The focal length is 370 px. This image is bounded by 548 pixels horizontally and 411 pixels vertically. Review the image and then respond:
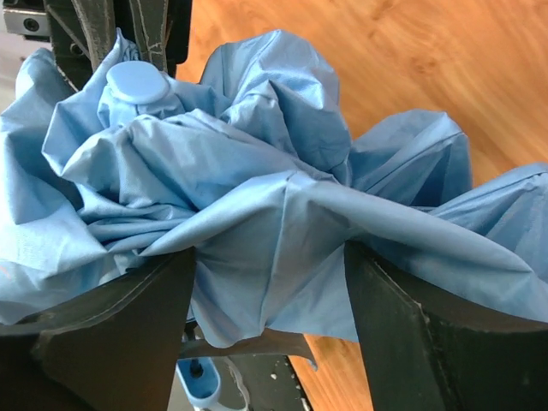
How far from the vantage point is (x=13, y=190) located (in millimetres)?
99

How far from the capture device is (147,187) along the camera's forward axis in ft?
0.329

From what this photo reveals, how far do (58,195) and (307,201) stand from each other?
7.2 centimetres

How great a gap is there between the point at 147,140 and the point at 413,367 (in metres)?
0.082

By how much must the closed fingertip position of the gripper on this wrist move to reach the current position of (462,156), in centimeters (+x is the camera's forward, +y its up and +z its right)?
(0.1, 3.7, 8.4)

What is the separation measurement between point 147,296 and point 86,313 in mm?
19

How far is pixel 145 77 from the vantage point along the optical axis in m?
0.104

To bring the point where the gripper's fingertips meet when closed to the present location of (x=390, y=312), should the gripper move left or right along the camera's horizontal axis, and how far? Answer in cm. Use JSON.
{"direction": "right", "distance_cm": 3.6}

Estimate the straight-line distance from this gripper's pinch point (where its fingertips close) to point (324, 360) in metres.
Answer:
0.248

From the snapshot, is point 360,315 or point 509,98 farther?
point 509,98

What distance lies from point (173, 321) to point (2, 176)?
6.4 centimetres

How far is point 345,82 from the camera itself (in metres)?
0.400

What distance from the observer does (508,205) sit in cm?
12.8

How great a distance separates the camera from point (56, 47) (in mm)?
154

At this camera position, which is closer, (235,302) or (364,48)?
(235,302)

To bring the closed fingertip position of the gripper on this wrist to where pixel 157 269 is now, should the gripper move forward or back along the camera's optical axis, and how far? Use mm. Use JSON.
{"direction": "back", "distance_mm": 43}

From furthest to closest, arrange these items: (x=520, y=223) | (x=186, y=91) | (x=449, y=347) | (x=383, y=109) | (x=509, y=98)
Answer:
(x=383, y=109) > (x=509, y=98) > (x=520, y=223) > (x=186, y=91) > (x=449, y=347)

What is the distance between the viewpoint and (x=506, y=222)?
0.130 m

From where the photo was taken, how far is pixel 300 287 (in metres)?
0.138

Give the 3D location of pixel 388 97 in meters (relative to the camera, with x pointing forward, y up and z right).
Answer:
(0.373, 0.111, 0.117)

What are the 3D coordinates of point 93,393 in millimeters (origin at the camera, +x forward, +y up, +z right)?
(67, -35, -33)

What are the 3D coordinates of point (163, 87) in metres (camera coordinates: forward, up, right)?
(0.102, 0.033, -0.031)

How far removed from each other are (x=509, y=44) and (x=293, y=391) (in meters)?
0.383

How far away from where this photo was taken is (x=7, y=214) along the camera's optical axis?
0.097 metres

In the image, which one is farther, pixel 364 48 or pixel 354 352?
pixel 364 48

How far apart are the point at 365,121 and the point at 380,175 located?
0.252 m

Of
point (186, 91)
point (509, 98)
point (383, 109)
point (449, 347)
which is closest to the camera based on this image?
point (449, 347)
